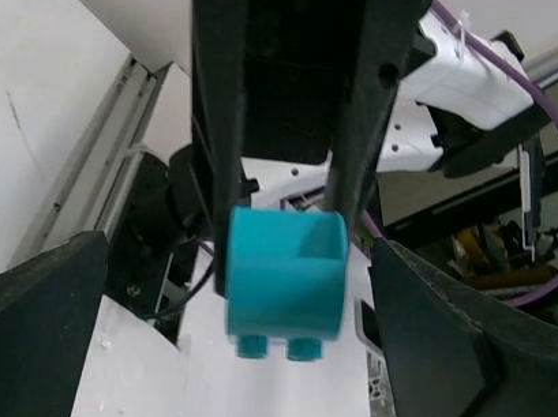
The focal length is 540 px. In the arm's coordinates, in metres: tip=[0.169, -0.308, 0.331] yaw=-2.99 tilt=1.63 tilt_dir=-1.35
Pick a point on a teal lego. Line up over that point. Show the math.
Teal lego: pixel (288, 256)
Going straight down, the gripper lands at: (234, 247)
Error right in the picture ≈ 0.008 m
Error up in the picture ≈ -0.005 m
Picture right, in the arm's axes = (cos(yaw), sin(yaw)) = (cos(-2.99), sin(-2.99)) = (-0.989, -0.151)
Picture up, in the arm's axes = (-sin(yaw), cos(yaw)) = (0.151, -0.989)
Move = error right × picture right + error up × picture up = 0.008 × (-0.989, -0.151) + (-0.005) × (0.151, -0.989) = (-0.009, 0.004) m
Target = tip + move = (0.169, -0.308) + (-0.009, 0.004) = (0.160, -0.304) m
Distance to move = √((-0.009)² + 0.004²) = 0.010 m
Lined up before the move (within 0.02 m)? 0.010 < 0.02, so yes
